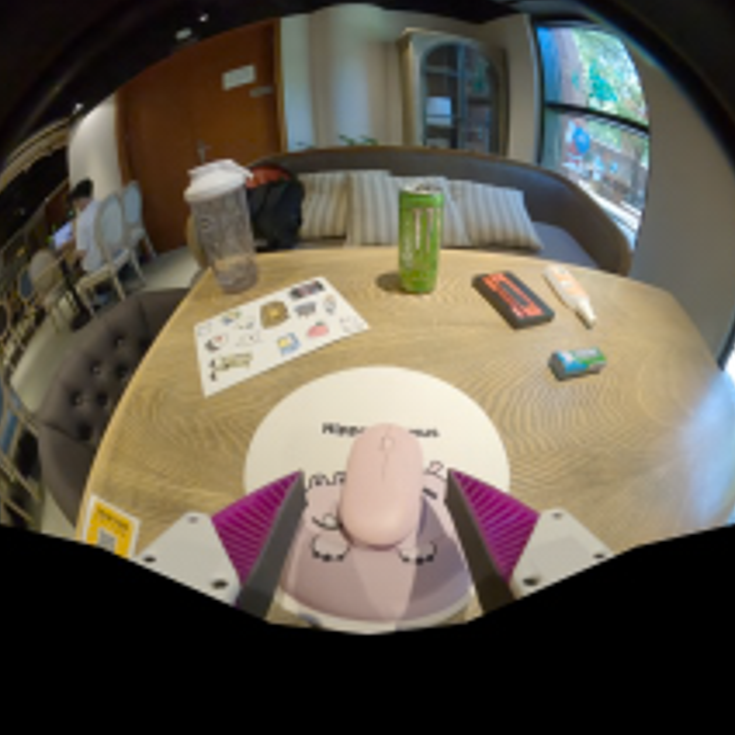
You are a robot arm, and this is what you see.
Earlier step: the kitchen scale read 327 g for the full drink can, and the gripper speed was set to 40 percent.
Operator: What distance separates the pale tube at (566, 292) from the wooden table at (396, 338)? Answer in cm.
Robot: About 29.5 cm.
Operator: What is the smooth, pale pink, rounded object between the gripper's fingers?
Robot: It is a computer mouse.
Operator: How much distance separates the camera from the printed sheet at (279, 327)? Answer in cm.
Robot: About 38.0 cm.
Operator: Give me the range from the camera to the dark flat box at (511, 296). Answer in cm.
Robot: About 38.4 cm.
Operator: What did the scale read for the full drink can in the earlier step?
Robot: 327 g
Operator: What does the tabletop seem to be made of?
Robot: Wood, with visible grain
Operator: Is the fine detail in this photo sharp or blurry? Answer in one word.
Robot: Blurry
Operator: Which object has the greater depth, the green can at (421, 237) or the pale pink mouse at (383, 487)?
Robot: The green can.
